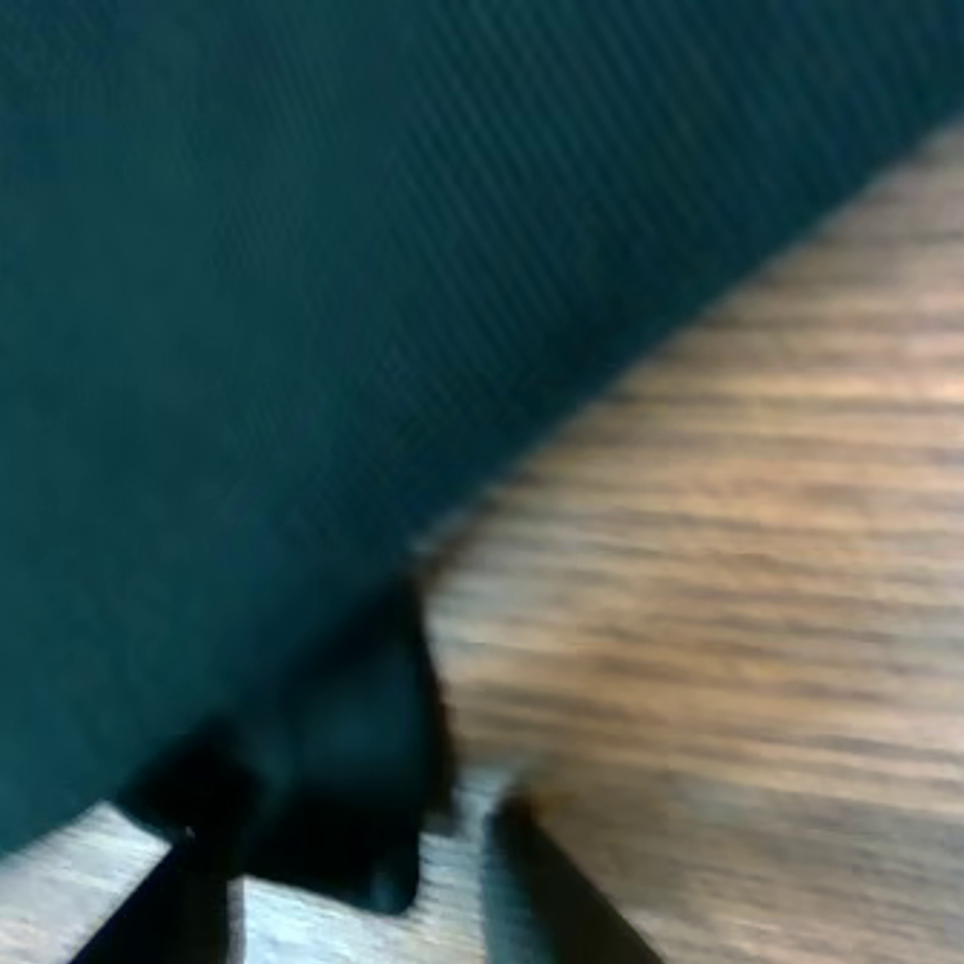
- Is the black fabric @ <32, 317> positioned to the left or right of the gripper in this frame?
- Left.
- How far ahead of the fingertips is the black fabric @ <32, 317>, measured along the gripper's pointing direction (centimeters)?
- Approximately 0.8 centimeters.
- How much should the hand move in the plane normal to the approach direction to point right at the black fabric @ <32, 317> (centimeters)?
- Left 3.0 centimeters; up 5.3 centimeters.
